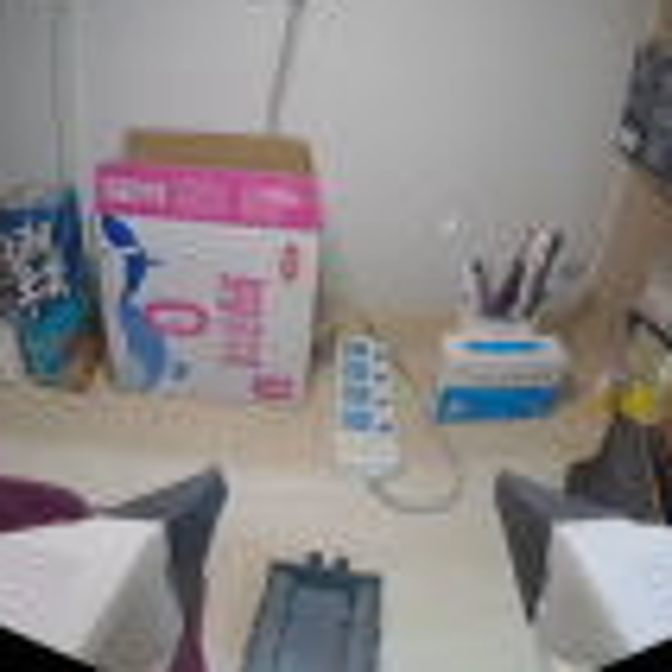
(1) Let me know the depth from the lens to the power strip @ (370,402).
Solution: 60.8 cm
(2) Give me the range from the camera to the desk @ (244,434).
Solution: 59.6 cm
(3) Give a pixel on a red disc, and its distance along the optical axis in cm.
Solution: I can't spot any red disc.
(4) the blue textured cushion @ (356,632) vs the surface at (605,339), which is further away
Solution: I can't find the blue textured cushion in this picture.
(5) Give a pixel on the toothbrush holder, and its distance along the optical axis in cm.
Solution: (478,320), 62.5 cm
